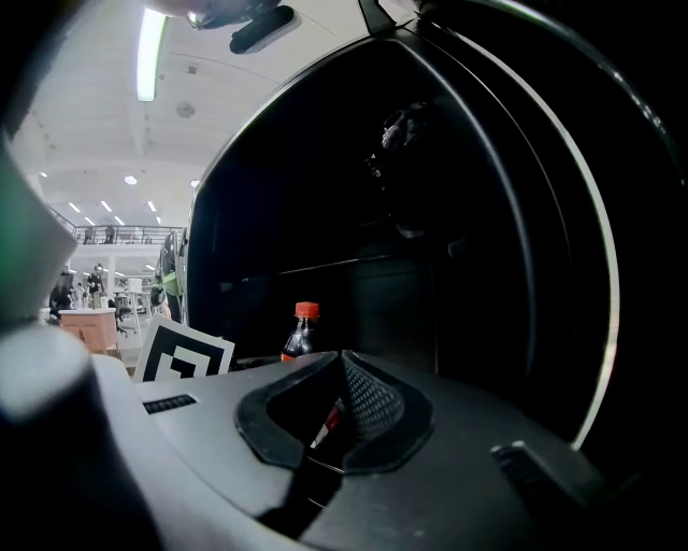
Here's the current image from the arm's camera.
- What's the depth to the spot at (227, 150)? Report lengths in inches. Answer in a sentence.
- The range from the camera to the spot at (227, 150) is 5.5 in.
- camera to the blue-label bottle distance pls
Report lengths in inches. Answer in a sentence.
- The camera can't see the blue-label bottle from here.
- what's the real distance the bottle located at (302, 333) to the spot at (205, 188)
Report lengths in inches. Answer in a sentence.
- The spot at (205, 188) lies at a distance from the bottle located at (302, 333) of about 9.9 in.
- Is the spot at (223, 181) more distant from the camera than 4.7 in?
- Yes.
